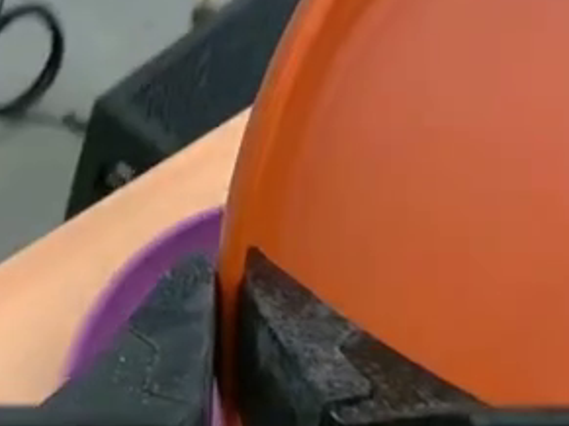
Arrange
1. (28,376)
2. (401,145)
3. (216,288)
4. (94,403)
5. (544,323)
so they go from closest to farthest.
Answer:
(94,403), (216,288), (401,145), (544,323), (28,376)

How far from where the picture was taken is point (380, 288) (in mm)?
127

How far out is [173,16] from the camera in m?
1.726

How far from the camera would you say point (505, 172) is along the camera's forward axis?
136 mm

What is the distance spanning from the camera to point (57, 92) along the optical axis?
1.425 meters

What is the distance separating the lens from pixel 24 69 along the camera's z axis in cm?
141.1

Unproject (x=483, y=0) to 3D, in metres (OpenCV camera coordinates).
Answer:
(0.036, -0.040, 0.124)

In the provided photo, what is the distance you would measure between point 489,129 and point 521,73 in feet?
0.041

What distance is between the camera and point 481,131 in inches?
5.16

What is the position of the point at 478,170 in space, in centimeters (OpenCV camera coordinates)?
(3.7, -0.8, 13.3)

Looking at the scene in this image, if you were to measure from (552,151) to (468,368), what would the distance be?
47mm

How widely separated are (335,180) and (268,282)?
33 mm

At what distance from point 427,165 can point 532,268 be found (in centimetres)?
3.6

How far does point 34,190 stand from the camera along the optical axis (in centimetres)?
127.3

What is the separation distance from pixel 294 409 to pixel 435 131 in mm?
72

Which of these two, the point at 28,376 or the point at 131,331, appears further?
the point at 28,376

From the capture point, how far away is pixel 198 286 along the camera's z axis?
0.087 meters

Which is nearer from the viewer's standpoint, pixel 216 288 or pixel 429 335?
pixel 216 288

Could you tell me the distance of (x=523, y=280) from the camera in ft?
0.472

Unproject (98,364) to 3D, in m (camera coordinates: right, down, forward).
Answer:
(-0.020, 0.016, 0.065)

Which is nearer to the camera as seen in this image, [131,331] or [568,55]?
[131,331]

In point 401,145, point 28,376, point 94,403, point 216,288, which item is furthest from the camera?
point 28,376

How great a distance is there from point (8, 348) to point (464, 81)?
150 millimetres
